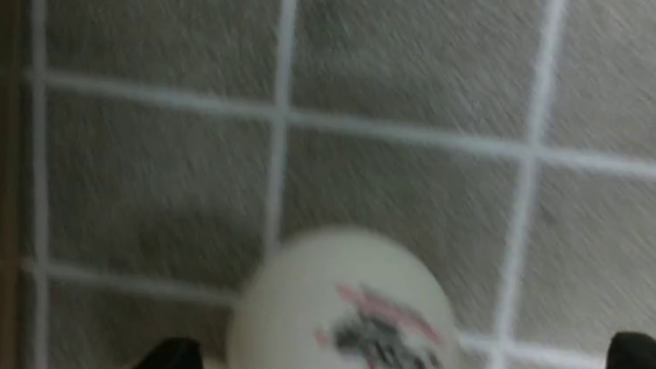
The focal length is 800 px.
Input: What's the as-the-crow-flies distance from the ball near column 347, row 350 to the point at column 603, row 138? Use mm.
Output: 63 mm.
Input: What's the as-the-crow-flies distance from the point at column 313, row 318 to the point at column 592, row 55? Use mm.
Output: 69 mm.
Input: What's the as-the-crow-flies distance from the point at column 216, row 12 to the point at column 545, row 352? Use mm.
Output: 94 mm.
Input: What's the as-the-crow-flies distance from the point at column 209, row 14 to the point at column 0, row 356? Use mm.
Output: 86 mm.
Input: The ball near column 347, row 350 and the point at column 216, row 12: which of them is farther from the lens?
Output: The point at column 216, row 12.
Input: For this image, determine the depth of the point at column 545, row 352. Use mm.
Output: 159 mm.
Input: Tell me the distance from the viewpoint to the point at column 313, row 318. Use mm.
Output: 130 mm.
